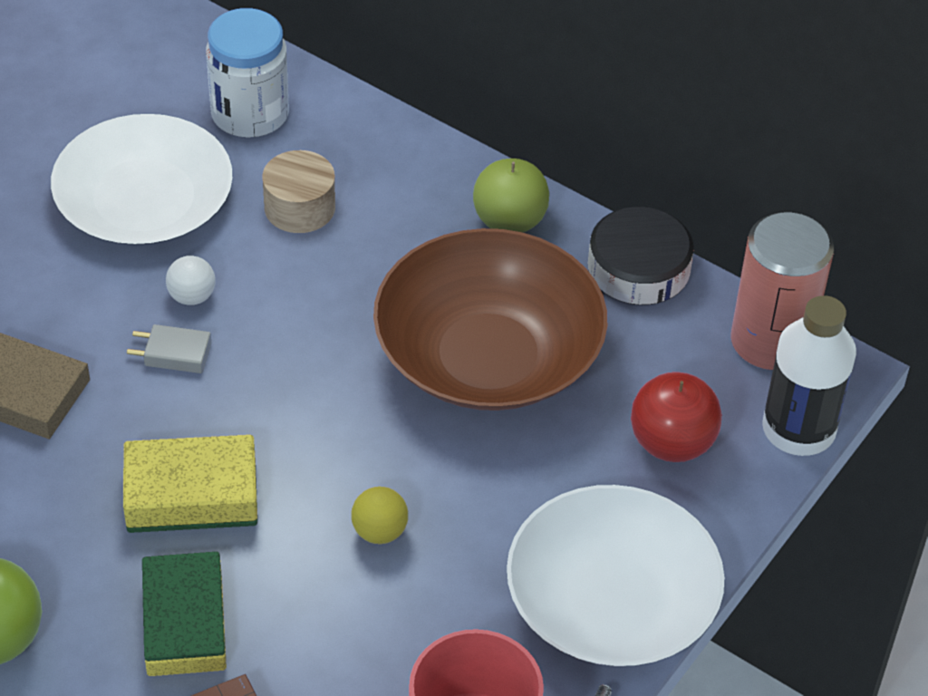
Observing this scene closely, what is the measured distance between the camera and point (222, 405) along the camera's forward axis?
1.783 meters

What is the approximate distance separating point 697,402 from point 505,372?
17.0 cm

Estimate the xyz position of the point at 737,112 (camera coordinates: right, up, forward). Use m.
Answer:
(0.241, 0.207, 2.005)

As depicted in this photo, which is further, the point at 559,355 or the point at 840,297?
the point at 840,297

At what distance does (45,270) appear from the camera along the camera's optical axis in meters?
1.869

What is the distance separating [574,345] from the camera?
1808mm

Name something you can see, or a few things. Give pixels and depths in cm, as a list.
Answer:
- jar (247, 72): 191.1 cm
- bowl (490, 318): 184.3 cm

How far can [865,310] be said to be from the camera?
2069 millimetres

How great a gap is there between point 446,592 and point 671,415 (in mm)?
216

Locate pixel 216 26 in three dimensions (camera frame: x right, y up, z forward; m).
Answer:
(-0.209, 0.271, 1.921)

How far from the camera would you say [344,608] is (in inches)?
65.54

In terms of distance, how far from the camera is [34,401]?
175.3 cm

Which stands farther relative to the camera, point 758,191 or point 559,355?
point 758,191

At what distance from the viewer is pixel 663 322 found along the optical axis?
6.073 feet

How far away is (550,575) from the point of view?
1.680m

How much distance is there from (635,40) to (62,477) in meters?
0.658

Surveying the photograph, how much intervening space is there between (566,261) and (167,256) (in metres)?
0.332
